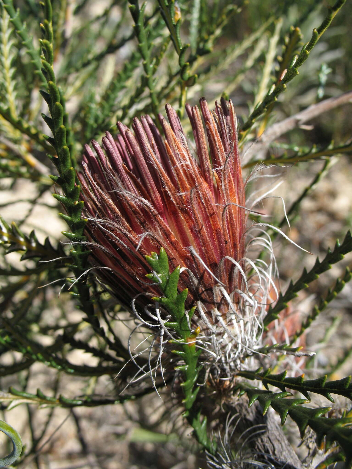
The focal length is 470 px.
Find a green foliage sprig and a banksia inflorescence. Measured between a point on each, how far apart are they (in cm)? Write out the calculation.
Green foliage sprig: pixel (182, 339), depth ~ 12.6 cm
Banksia inflorescence: pixel (182, 227), depth ~ 13.3 cm
Difference across the image ~ 3.0 cm
Depth difference = 13.3 - 12.6 = 0.7 cm
Distance = sqrt(difference across the image**2 + depth difference**2) = sqrt(3.0**2 + 0.7**2) = 3.1 cm
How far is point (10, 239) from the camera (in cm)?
14.9
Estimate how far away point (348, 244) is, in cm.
14.2
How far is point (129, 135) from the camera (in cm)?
12.9
